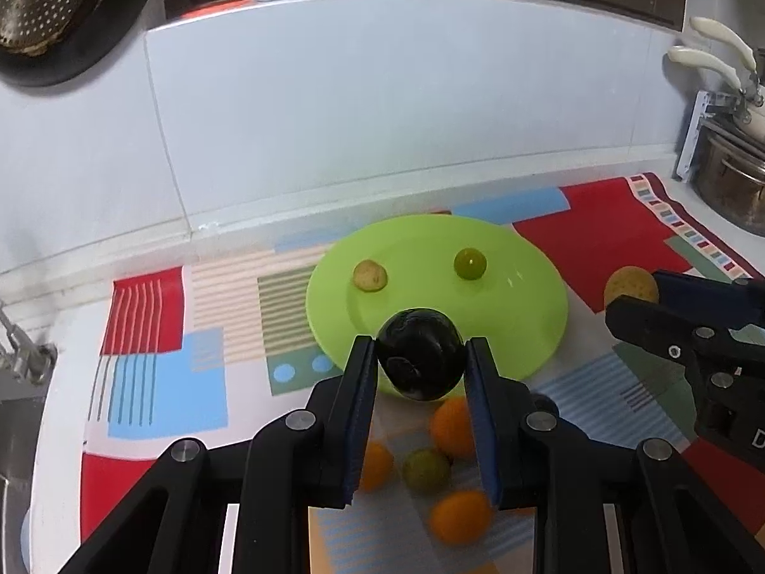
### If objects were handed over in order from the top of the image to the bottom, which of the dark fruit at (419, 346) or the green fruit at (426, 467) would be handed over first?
the dark fruit

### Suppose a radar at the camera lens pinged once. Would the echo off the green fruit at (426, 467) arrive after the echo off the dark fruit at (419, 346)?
yes

